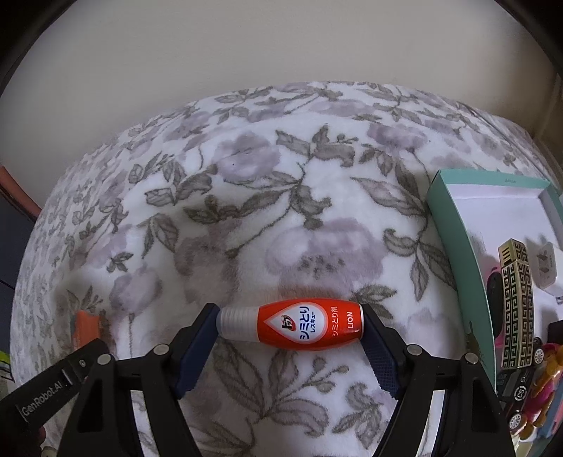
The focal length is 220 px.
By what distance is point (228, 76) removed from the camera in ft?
0.855

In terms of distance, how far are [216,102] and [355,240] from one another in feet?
0.960

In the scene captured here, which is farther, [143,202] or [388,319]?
[143,202]

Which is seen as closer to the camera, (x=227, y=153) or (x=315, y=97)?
(x=227, y=153)

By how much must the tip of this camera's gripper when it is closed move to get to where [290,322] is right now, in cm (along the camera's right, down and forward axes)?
(0.1, -0.1, -3.0)

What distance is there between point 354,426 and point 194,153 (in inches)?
10.60

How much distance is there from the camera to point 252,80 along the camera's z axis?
0.266m

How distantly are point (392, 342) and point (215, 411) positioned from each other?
0.111 metres

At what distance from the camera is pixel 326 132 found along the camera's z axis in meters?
0.188

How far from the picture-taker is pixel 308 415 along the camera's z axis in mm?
95

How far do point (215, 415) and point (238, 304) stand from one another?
0.251 feet

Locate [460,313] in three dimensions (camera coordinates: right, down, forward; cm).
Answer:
(11.5, 4.3, 10.3)

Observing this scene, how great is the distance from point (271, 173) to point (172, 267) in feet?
0.363

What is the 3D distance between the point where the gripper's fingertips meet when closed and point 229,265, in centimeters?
4.8

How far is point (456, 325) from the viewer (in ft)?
0.331

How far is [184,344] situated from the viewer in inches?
3.02

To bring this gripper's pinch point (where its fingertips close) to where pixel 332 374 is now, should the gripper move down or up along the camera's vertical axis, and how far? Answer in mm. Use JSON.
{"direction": "down", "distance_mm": 34}

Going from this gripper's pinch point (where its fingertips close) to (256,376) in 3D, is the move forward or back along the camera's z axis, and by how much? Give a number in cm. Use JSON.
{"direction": "back", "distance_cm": 1.9}

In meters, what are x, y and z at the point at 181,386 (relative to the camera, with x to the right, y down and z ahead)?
(-0.038, 0.051, 0.061)

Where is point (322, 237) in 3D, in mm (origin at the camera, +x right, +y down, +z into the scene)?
(24, -7, 142)

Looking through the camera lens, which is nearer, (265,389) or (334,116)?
(265,389)

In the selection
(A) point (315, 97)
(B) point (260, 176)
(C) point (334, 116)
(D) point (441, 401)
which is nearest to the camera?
(D) point (441, 401)

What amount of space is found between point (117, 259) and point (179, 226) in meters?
0.077

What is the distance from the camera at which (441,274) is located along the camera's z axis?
0.385ft

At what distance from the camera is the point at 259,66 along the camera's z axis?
245 mm

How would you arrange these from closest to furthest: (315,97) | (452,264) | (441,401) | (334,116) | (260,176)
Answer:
1. (441,401)
2. (452,264)
3. (260,176)
4. (334,116)
5. (315,97)

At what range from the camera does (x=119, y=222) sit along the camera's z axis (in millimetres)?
187
